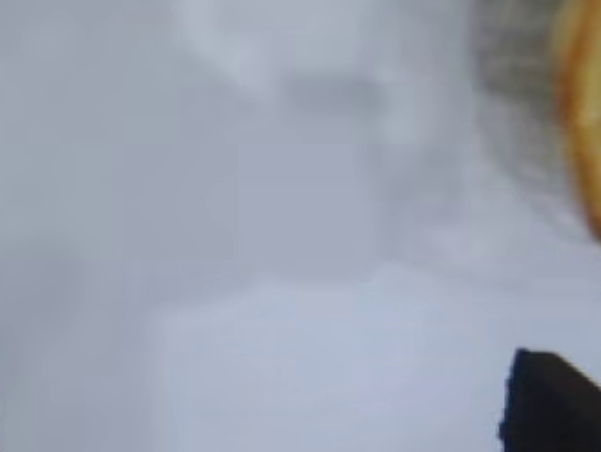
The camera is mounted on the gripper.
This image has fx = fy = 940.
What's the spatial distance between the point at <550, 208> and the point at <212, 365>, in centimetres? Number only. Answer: 10.3
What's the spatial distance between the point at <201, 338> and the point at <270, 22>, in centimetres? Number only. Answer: 8.9
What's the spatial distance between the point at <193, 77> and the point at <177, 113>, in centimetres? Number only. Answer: 1.0
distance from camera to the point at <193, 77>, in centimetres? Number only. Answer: 23.9
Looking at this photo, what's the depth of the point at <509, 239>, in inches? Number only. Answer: 10.3
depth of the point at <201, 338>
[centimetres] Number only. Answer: 26.2
